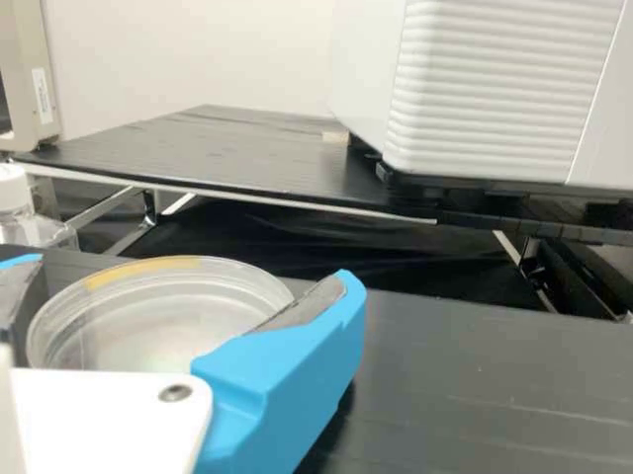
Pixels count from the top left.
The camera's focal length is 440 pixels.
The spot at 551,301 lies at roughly 592 millimetres from the camera.
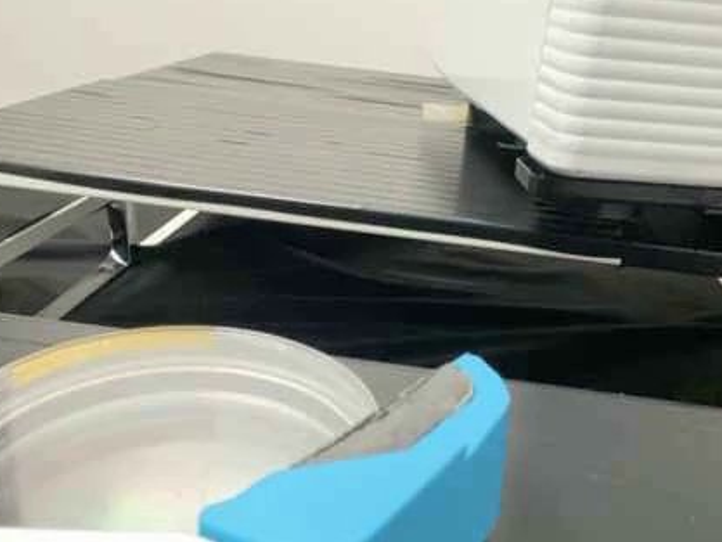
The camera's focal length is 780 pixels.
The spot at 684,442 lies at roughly 198 millimetres from the camera.
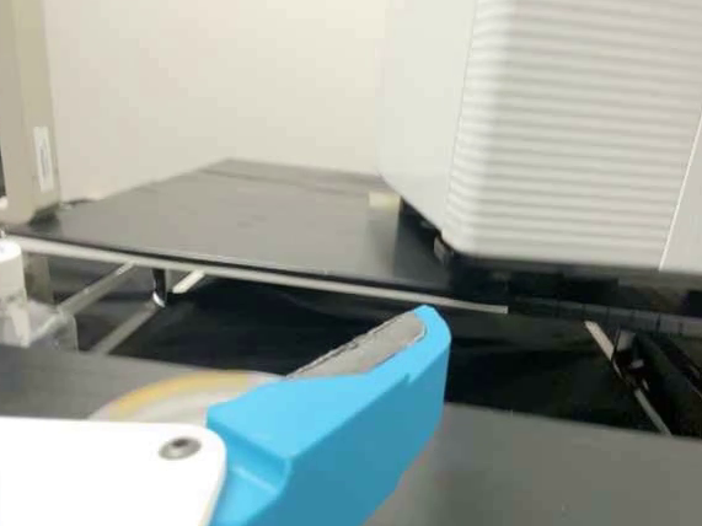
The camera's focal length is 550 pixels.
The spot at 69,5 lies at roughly 1076 millimetres from the camera.
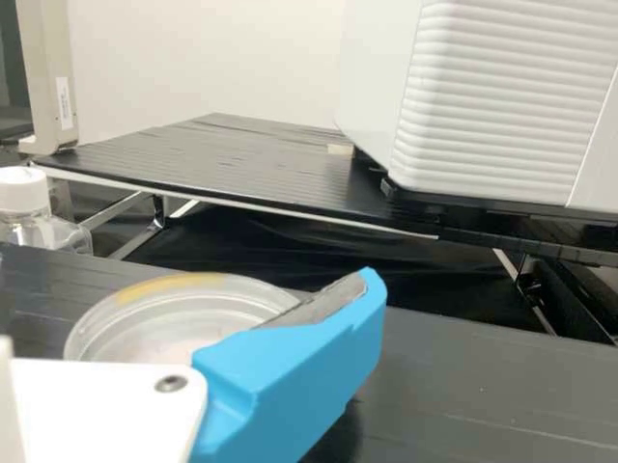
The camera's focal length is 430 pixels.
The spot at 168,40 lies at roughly 1048 millimetres from the camera.
